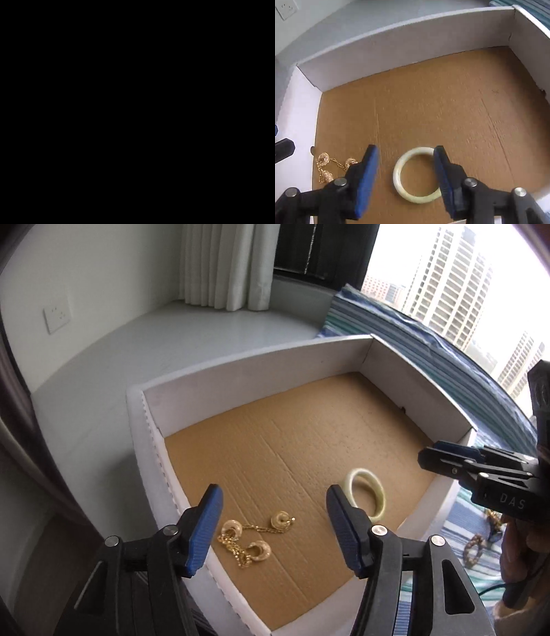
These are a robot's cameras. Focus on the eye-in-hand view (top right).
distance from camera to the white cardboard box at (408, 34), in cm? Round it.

Roughly 27 cm.

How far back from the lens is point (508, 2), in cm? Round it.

Depth: 39 cm.

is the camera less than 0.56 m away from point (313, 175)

Yes.

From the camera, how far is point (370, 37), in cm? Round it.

26 cm from the camera.

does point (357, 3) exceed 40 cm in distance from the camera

Yes.

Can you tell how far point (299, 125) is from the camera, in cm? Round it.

Looks like 25 cm.

